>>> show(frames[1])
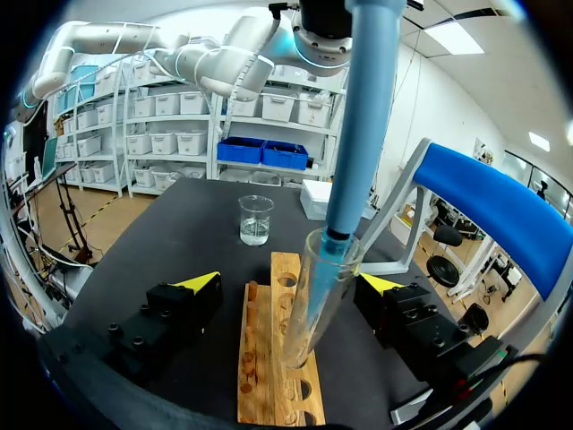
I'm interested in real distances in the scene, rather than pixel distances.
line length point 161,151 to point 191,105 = 0.58 meters
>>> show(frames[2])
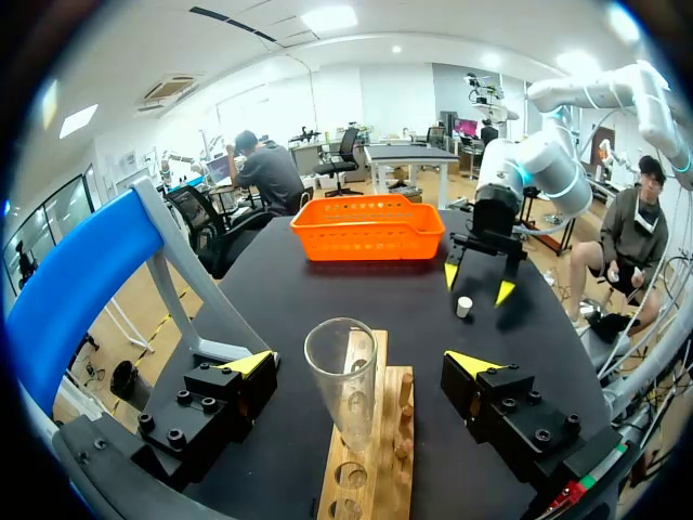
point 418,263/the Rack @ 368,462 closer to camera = the Rack @ 368,462
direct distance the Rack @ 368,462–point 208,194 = 2.07 meters
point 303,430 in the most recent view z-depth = 0.21 meters
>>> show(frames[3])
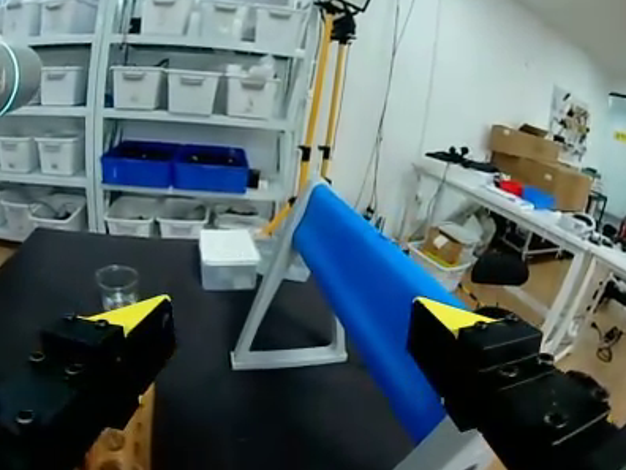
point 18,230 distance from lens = 1.53 meters
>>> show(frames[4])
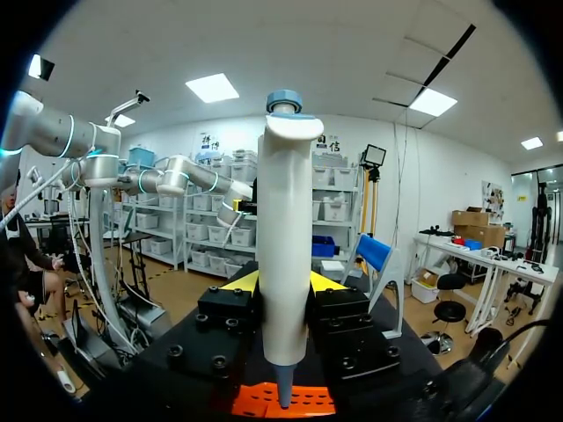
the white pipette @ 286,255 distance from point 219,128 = 3.37 meters
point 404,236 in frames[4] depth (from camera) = 2.53 meters
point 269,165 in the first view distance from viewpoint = 1.68 meters
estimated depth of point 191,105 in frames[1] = 1.42 meters
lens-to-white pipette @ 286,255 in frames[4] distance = 0.08 meters
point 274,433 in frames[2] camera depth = 0.20 meters
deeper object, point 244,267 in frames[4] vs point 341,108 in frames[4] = point 341,108 in frames[4]
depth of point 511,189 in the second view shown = 0.30 meters
